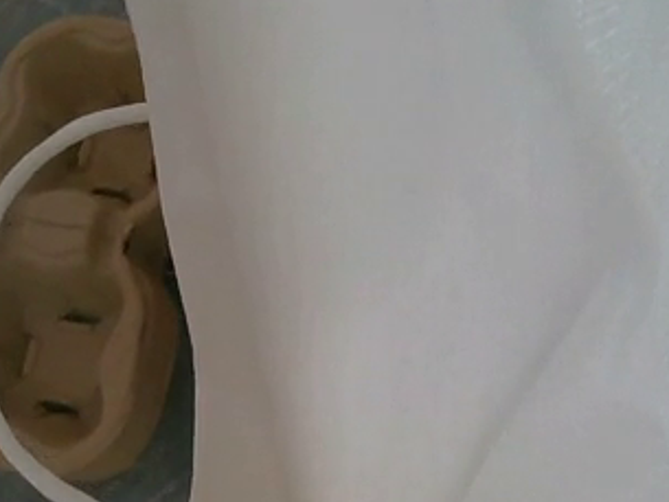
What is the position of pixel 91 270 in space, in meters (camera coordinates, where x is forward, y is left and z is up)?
(0.389, 0.109, -0.009)

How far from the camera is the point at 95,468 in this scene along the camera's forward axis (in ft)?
1.201

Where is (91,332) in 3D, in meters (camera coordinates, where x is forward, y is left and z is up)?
(0.416, 0.118, -0.040)

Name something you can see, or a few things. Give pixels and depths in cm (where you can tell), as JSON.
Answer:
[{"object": "napkin", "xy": [420, 261]}, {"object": "cardboard cup carrier", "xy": [55, 338], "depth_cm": 41.8}]

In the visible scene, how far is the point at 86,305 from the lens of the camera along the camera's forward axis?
0.411 m

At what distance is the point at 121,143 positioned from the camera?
0.449m

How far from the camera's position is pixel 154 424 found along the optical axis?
1.278 ft

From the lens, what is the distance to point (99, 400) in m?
0.401

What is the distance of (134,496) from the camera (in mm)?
430

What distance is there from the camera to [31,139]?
1.394ft

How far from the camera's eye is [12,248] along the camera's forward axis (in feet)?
1.299
